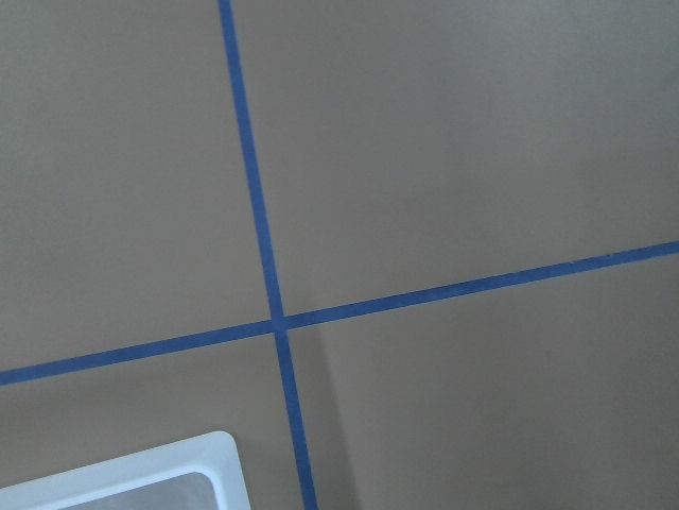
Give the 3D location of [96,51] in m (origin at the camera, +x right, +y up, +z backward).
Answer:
(-0.184, 0.156, -0.371)

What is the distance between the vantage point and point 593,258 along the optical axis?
0.387 metres

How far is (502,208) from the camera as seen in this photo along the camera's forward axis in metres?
0.385

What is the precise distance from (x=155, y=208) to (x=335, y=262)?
0.140m

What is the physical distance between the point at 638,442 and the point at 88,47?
0.517 m

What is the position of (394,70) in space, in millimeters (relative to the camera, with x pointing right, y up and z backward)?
(42, 146, -386)

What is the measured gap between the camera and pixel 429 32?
1.280 ft

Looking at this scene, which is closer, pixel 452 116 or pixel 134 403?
pixel 134 403

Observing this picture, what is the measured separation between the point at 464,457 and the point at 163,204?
0.961 feet

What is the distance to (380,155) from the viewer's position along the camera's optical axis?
0.381 metres

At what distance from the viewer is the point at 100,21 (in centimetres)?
37.3

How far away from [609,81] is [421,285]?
0.226 metres

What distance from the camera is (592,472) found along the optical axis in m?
0.375

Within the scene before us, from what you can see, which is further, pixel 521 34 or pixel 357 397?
pixel 521 34

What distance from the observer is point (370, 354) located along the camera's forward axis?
0.370 meters

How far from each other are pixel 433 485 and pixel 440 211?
205 mm

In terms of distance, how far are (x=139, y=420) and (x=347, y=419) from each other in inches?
5.92

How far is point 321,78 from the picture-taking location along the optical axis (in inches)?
15.03

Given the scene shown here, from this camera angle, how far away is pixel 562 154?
391 mm

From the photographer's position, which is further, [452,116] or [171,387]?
[452,116]

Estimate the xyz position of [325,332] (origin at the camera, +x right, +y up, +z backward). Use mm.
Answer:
(-11, -55, -369)
